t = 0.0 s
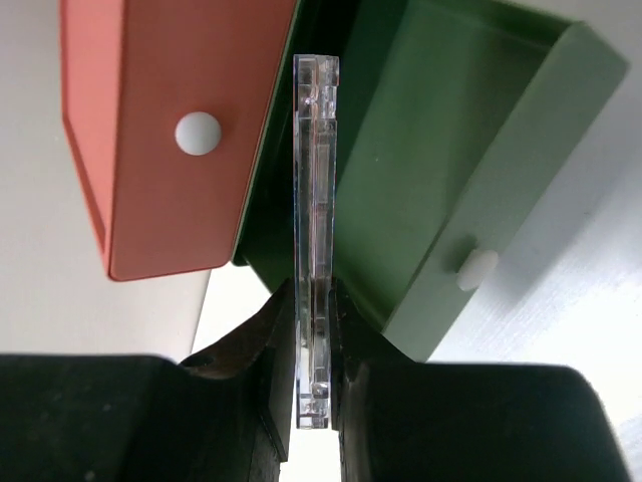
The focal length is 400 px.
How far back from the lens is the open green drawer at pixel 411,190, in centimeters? About 22.9 cm.
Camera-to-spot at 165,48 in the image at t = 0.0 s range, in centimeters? About 16.3 cm.
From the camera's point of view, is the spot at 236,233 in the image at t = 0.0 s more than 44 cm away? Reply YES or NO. NO.
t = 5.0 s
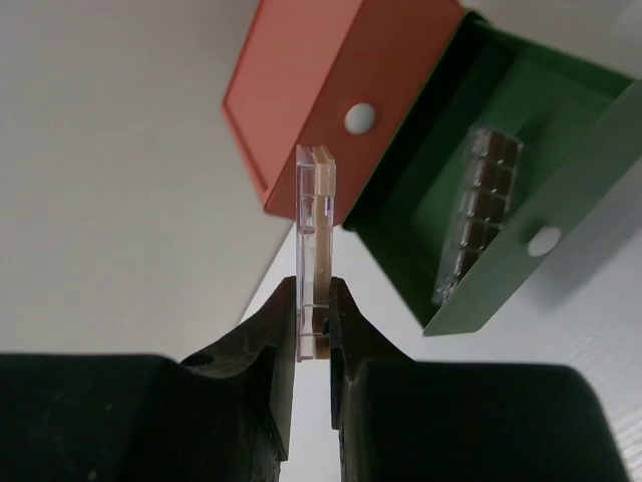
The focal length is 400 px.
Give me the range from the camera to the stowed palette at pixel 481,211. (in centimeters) About 27.2 cm.
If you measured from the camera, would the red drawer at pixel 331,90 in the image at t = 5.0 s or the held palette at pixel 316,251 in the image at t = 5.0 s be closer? The held palette.
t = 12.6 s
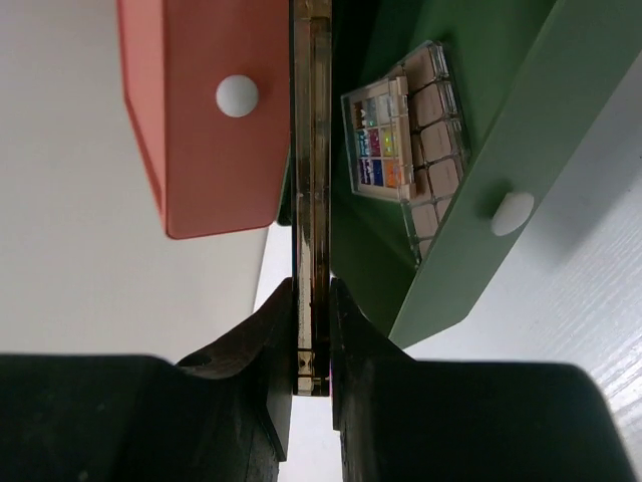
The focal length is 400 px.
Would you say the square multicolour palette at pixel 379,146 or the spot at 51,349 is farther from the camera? The spot at 51,349.
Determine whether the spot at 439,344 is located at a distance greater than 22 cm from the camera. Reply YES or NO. YES.
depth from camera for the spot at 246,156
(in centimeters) About 23.0 cm.
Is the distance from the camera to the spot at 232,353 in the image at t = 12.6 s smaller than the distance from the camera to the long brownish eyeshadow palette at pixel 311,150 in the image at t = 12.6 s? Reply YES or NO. YES.
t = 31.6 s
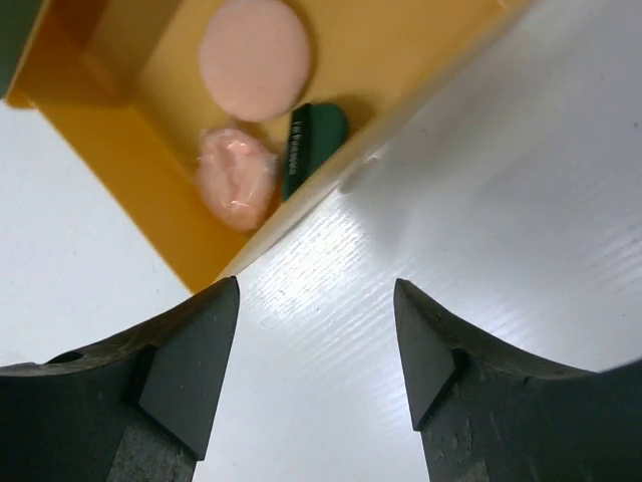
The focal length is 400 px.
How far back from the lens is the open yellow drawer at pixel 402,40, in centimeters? About 18.0 cm.
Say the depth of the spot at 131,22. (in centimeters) About 21.8 cm.
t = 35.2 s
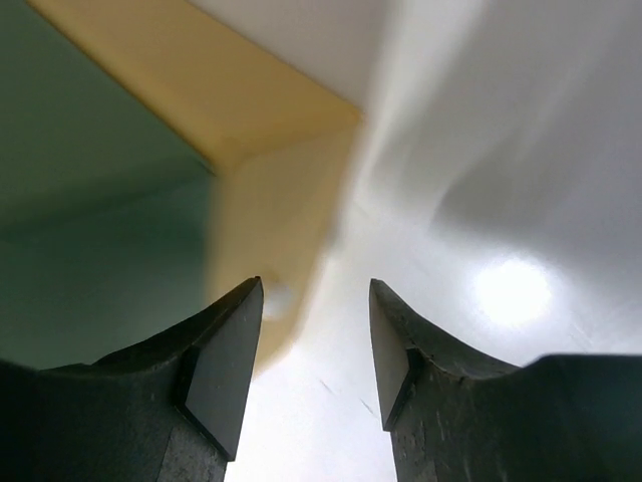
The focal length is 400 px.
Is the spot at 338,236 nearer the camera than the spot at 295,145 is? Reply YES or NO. NO.
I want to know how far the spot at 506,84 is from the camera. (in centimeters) About 12.1 cm.
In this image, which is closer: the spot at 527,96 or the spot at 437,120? The spot at 527,96.
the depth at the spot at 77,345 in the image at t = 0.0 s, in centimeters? About 62.7 cm.
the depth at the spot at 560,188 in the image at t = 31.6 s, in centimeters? About 17.6 cm.
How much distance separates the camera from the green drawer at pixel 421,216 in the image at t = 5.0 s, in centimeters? About 36.0 cm.
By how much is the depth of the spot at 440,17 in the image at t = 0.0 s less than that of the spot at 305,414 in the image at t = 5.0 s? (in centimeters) 38.2 cm.
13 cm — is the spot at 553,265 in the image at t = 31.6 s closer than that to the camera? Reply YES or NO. NO.
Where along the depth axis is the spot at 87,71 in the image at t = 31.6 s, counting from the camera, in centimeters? About 22.8 cm.
